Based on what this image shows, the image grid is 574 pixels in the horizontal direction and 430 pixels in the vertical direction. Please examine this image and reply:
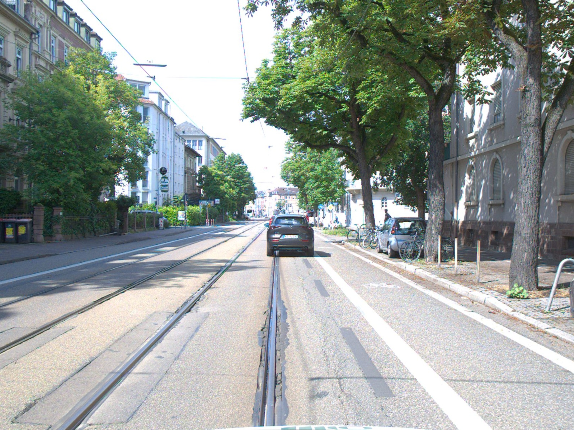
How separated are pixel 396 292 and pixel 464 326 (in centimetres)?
363

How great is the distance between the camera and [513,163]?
21.9m

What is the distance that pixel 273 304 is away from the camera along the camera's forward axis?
33.8ft

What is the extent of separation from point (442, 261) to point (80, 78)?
23.3 m

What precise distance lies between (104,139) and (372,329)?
28412 mm

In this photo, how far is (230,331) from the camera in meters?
7.68

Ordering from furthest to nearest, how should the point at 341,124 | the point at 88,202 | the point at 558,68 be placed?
the point at 88,202 > the point at 341,124 > the point at 558,68

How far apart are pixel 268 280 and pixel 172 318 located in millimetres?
5421

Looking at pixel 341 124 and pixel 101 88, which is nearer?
pixel 341 124

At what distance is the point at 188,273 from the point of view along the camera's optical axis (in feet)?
50.1

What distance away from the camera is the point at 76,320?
27.8 feet

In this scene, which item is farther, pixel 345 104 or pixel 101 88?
pixel 101 88

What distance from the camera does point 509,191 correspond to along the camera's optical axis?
22293 mm

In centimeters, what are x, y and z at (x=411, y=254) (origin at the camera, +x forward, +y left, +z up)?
(1871, -404, -122)

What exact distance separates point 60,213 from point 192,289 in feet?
66.6

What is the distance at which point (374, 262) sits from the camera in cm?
2044

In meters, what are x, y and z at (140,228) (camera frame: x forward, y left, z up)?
(47.48, 11.94, -1.07)

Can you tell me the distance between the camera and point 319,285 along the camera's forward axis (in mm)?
12951

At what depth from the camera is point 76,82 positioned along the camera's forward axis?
3140 centimetres

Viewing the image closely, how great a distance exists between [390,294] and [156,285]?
498 cm

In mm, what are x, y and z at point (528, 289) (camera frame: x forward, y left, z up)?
(10937, -4584, -1345)

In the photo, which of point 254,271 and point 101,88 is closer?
point 254,271

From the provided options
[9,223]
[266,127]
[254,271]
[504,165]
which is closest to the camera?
[254,271]
